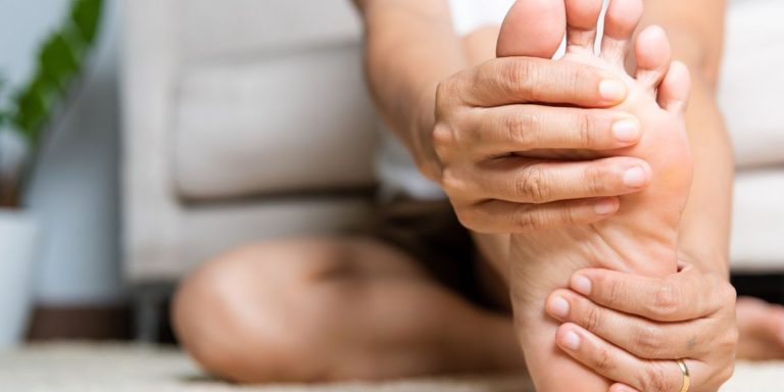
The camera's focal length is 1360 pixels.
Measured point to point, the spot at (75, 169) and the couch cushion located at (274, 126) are 0.72 metres apart.
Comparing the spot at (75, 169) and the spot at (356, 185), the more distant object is the spot at (75, 169).
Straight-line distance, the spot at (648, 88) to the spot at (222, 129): 1.01 metres.
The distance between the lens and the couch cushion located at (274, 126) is 1.83 metres.
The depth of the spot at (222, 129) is 1.86 metres.
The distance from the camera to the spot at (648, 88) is 0.94 metres.
